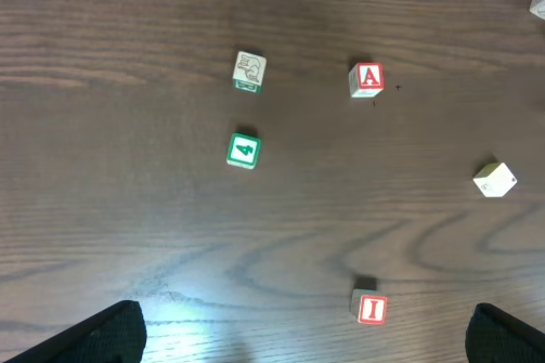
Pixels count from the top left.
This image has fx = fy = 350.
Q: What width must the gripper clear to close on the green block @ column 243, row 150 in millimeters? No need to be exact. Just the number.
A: 30
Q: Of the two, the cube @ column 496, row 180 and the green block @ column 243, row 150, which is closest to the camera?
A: green block
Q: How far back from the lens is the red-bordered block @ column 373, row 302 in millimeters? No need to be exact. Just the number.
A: 385
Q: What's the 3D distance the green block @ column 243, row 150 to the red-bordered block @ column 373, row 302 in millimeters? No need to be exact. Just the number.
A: 216
